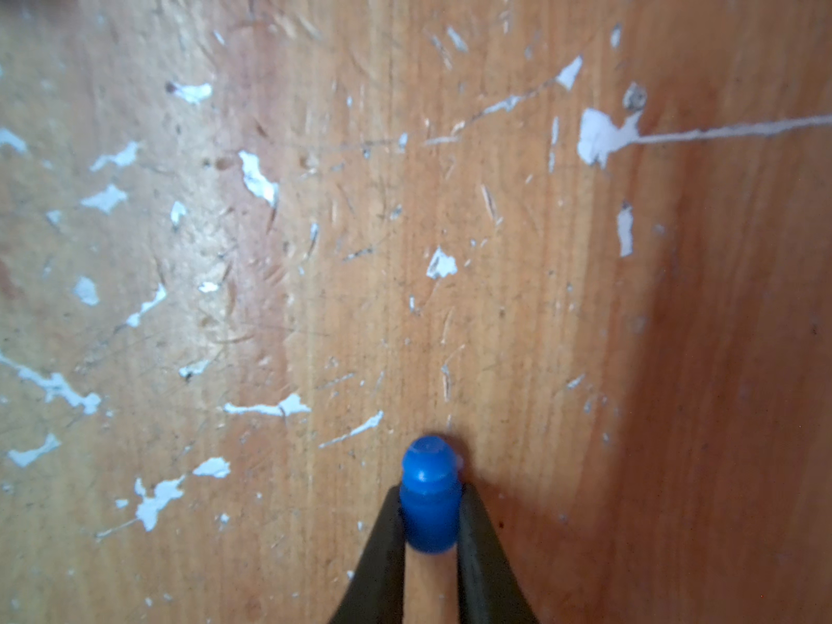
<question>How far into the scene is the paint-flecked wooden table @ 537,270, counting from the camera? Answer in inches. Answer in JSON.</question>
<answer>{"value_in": 3.4}</answer>
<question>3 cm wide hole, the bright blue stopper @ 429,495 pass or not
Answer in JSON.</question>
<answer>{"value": true}</answer>
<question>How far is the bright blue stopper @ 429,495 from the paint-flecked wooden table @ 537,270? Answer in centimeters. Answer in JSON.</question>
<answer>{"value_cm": 5.7}</answer>
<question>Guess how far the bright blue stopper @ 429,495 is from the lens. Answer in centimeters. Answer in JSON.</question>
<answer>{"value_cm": 8.3}</answer>
